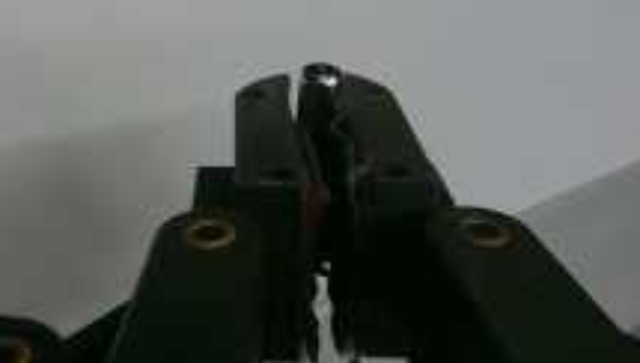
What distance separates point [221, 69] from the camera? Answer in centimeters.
16.2
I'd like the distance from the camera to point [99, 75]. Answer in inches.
5.6
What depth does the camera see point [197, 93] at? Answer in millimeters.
155
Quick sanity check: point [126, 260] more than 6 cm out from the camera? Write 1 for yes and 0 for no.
1
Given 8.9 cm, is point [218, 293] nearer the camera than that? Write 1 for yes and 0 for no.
1
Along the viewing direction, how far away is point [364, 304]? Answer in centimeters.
8.5
